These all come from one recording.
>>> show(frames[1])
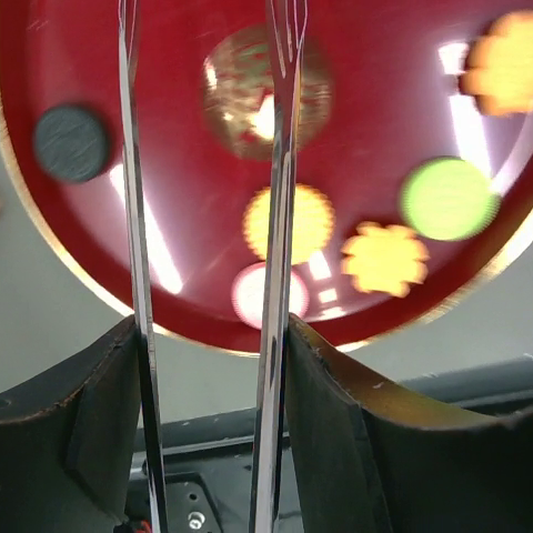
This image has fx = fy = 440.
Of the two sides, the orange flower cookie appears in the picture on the right.
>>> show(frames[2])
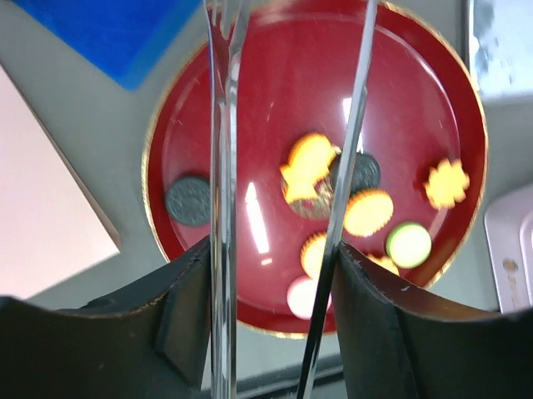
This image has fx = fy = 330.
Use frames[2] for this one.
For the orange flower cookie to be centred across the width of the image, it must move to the left.
